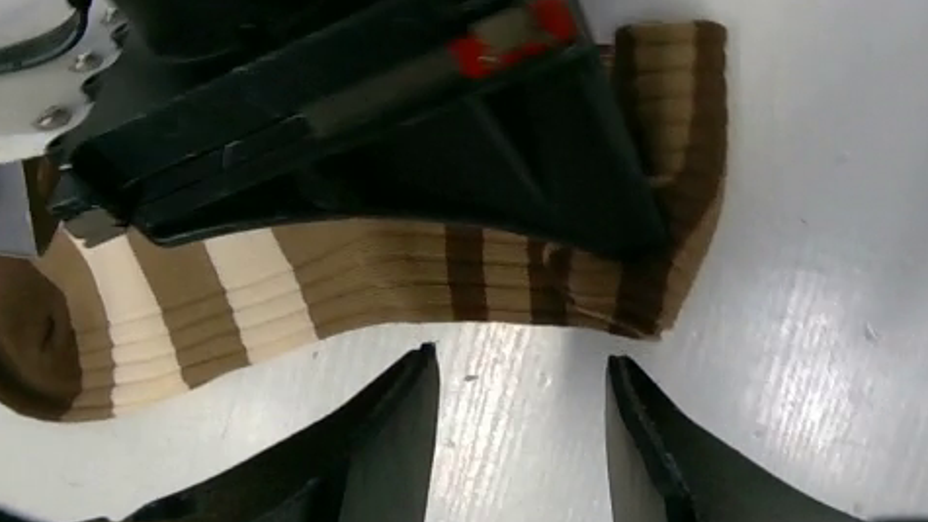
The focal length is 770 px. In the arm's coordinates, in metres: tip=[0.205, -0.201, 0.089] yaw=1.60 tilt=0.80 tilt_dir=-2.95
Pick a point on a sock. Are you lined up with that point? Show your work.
Sock: at (262, 294)
Going straight down, the gripper lands at: (573, 318)
Error right in the picture ≈ -0.097 m
Error up in the picture ≈ 0.004 m
Picture right, in the arm's axes = (cos(yaw), sin(yaw)) = (cos(1.60), sin(1.60)) = (-0.029, 1.000)
Picture up, in the arm's axes = (-sin(yaw), cos(yaw)) = (-1.000, -0.029)
Move = error right · picture right + error up · picture up = -0.097 · (-0.029, 1.000) + 0.004 · (-1.000, -0.029) = (-0.001, -0.097) m
Goal = tip + move = (0.205, -0.201) + (-0.001, -0.097) = (0.204, -0.298) m
Distance to move = √((-0.001)² + (-0.097)²) = 0.097 m
Lined up (within 0.02 m)? 0.097 ≥ 0.02, so no
